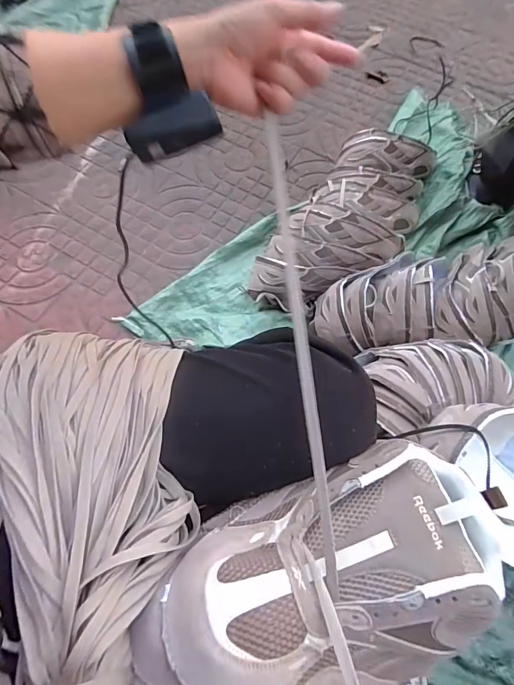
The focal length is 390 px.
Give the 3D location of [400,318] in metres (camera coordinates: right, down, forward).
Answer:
(0.266, -0.047, 0.698)

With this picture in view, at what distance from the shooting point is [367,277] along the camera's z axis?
706 mm

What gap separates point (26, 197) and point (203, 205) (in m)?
0.454

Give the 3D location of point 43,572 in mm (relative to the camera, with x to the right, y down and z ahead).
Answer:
(-129, 138, 260)

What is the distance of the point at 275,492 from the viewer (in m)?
0.349

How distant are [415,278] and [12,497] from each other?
65.9 centimetres

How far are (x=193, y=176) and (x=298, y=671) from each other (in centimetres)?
97.6

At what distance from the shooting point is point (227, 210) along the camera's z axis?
3.127ft

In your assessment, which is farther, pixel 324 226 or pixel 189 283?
pixel 189 283

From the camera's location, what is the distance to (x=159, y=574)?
28.3 cm

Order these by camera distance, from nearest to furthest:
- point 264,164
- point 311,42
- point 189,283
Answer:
point 311,42, point 189,283, point 264,164

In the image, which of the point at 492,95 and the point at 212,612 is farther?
the point at 492,95

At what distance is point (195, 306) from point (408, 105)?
2.709ft

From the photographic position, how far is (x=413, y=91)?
3.418 feet

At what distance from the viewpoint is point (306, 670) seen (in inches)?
10.40

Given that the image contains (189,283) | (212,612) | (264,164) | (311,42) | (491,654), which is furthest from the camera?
(264,164)

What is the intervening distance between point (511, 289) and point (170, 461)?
66.9 cm

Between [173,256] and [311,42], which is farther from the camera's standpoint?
[173,256]

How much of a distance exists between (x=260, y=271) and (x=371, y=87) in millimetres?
778

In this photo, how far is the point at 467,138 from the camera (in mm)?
955

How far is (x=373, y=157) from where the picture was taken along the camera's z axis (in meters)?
0.808

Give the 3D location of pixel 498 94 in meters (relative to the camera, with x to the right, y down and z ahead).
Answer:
(0.733, -0.755, 1.061)

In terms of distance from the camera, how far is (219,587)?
0.269 meters
